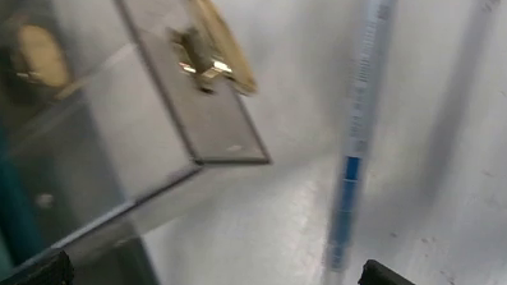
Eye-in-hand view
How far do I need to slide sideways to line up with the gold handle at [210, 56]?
Left: 3 mm
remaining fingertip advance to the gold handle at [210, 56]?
Approximately 64 mm
